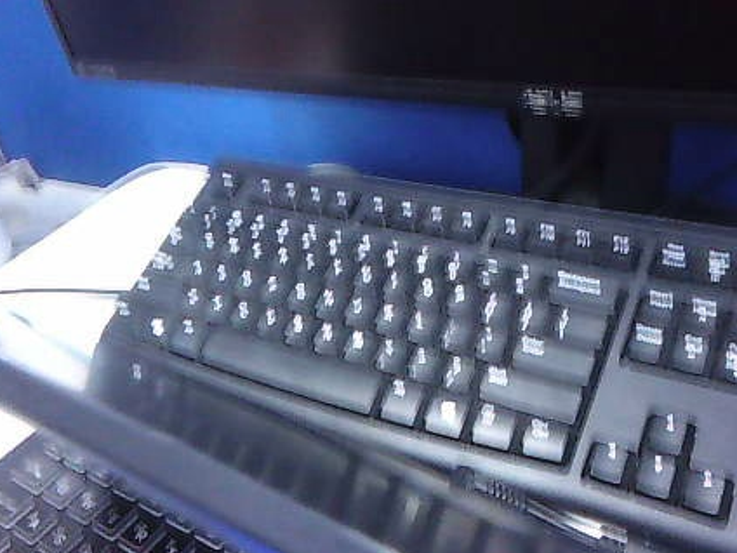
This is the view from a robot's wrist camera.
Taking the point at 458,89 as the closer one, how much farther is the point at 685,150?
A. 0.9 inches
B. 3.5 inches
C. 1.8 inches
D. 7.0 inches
B
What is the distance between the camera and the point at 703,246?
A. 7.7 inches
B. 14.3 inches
B
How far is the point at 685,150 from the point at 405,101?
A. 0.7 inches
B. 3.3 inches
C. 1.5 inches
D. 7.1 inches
D
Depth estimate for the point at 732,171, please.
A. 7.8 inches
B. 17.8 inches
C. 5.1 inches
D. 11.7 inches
B
